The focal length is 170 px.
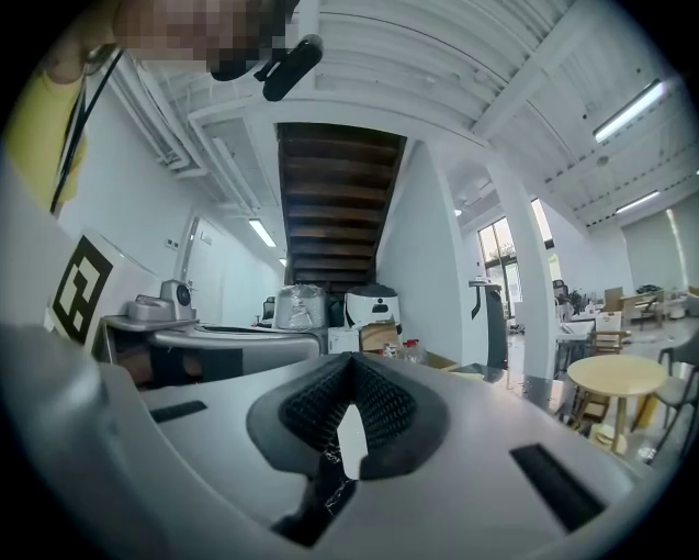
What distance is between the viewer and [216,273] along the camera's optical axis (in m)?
2.429

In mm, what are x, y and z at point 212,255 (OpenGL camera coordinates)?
(-2259, 396, -2267)

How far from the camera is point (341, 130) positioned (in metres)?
1.351

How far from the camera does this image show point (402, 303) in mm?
1796

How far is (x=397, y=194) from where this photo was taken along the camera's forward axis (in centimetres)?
193.6

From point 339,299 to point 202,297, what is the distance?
2166 millimetres

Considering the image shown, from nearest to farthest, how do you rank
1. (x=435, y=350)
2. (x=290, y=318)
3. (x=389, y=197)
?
(x=435, y=350)
(x=290, y=318)
(x=389, y=197)

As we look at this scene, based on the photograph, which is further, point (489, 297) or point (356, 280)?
point (356, 280)

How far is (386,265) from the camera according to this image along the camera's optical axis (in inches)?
90.90

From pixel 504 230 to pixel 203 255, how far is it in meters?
9.117

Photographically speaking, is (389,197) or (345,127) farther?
(389,197)

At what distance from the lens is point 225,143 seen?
1136 mm

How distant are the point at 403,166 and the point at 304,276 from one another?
2149 millimetres

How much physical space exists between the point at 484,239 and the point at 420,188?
24.254 feet

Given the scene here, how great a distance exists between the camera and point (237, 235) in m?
3.042

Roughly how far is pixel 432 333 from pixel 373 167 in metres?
1.792

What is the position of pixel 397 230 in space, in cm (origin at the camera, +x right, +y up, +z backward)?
(59.5, 61.6, -194.5)

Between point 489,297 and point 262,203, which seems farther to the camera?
point 262,203

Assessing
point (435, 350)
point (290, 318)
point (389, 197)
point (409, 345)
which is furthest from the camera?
point (389, 197)

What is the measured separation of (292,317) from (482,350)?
1.825 m

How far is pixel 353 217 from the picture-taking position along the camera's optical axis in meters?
2.013

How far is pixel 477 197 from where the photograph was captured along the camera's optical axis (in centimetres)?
469.4

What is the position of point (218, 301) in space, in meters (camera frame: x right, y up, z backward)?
(-2.327, -0.390, -2.514)
